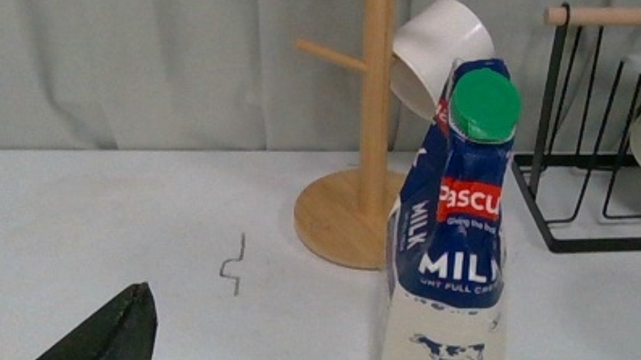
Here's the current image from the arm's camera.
- how much further does the gripper need to advance to be level with the milk
[A] 23.5 centimetres [B] 16.7 centimetres
- [B]
- Could you tell me how far to the left or right the milk is from the fingers?
[A] right by 3.9 centimetres [B] left by 3.9 centimetres
- [A]
